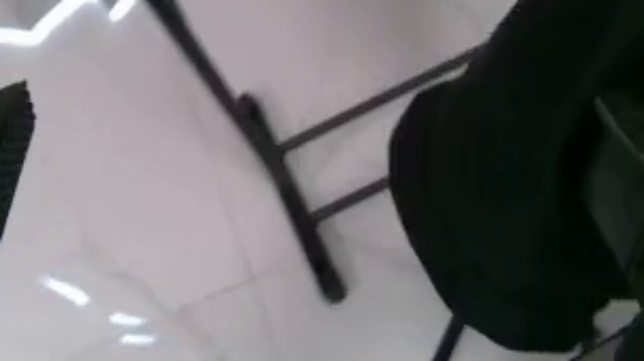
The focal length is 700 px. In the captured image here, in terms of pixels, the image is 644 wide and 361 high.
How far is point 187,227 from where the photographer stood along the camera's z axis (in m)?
1.161

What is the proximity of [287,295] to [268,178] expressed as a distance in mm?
199

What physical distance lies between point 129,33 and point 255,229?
19.09 inches

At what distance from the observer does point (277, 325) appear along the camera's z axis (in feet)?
3.564

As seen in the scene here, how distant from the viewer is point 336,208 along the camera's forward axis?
1.131m

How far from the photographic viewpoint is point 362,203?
3.727ft

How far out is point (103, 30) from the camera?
4.348 ft

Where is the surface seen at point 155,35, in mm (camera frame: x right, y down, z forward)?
(-323, -281, 1307)

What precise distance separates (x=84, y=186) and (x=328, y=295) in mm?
483

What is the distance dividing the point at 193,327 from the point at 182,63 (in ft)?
1.606

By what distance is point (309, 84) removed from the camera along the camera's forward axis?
122.8cm

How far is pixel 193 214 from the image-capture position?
1170 millimetres

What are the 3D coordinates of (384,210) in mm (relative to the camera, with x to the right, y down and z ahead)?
(94, 45, 1122)

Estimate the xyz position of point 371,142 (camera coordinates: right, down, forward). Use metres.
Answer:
(0.078, -0.065, 1.174)

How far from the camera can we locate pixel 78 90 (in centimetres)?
128.6

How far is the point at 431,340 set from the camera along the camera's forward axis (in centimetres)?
104.8

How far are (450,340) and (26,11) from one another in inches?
39.94

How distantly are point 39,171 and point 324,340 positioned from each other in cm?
60.1

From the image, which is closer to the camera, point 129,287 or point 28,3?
point 129,287
